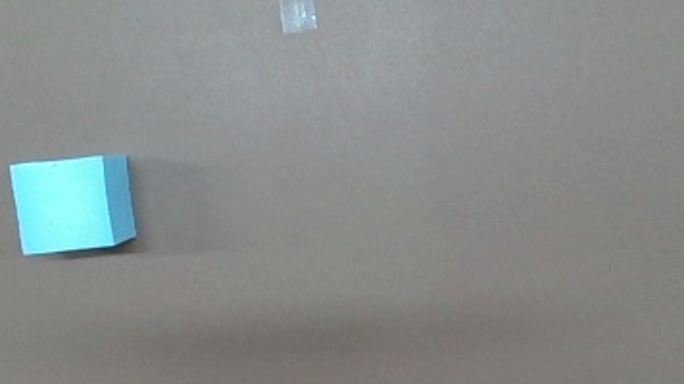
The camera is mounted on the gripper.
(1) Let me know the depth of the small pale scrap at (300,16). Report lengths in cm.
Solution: 51.9cm
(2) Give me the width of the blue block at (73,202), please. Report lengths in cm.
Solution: 7.3cm
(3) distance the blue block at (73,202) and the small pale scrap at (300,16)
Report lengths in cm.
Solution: 20.1cm
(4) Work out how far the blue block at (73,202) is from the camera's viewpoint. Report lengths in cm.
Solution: 48.1cm
